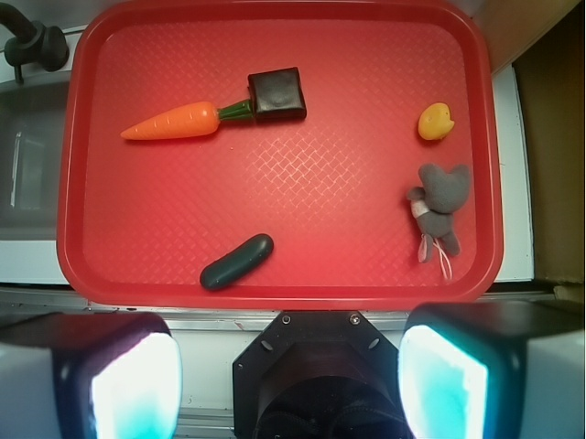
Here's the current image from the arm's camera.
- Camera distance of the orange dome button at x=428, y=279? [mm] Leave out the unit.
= not in frame
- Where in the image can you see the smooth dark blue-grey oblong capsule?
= x=236, y=262
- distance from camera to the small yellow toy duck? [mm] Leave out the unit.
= 277
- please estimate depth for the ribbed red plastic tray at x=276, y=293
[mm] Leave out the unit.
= 283
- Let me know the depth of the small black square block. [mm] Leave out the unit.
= 288
